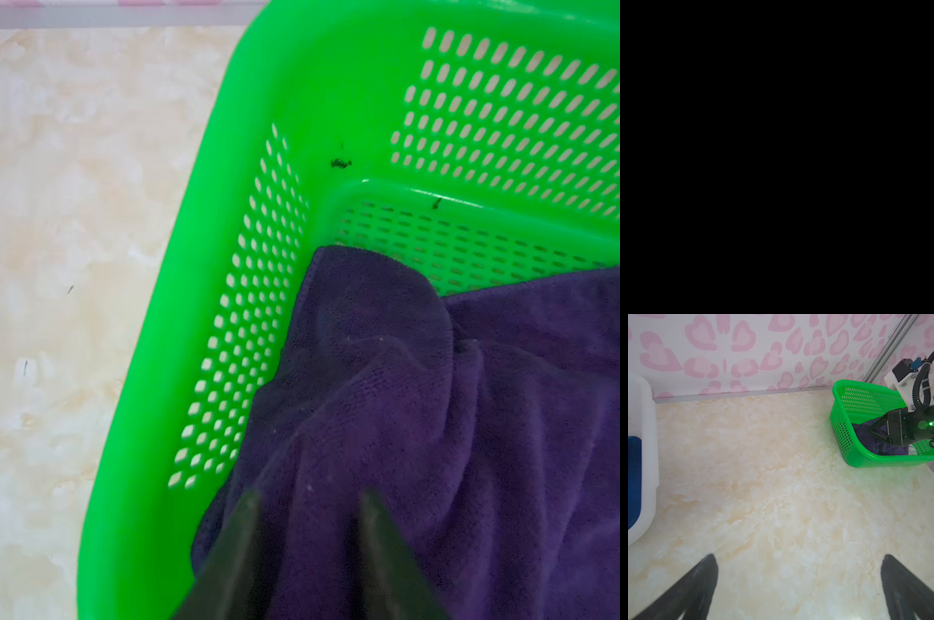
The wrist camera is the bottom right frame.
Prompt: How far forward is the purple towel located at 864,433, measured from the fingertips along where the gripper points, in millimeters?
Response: 354 millimeters

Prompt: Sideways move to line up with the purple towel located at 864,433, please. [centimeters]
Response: 17.2 centimeters right

